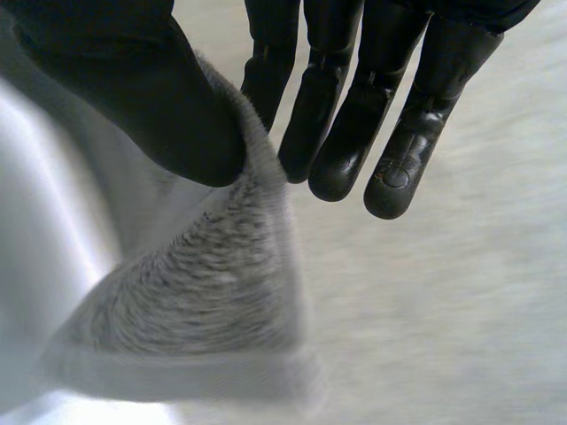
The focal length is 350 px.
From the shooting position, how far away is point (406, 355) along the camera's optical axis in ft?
1.793

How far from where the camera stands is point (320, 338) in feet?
1.827

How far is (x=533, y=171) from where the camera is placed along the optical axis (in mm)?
563

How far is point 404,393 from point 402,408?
0.076ft

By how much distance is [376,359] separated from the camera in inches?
21.60

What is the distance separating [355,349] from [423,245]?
7.78 inches

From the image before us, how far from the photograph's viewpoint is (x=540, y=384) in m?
0.529

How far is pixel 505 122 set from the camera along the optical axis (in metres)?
0.574

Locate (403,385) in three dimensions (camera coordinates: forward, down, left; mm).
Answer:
(542, 276, -193)

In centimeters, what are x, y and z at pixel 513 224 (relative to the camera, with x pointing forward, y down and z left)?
(55.6, 2.4, -37.4)

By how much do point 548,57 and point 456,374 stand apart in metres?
0.543

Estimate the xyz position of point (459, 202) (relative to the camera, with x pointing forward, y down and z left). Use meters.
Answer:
(0.564, -0.012, -0.291)

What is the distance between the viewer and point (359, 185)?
577 millimetres

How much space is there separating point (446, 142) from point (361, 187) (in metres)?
0.161

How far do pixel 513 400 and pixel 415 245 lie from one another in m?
0.274

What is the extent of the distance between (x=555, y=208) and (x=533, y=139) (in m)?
0.117

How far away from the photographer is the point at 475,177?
0.567m

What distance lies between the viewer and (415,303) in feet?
1.813
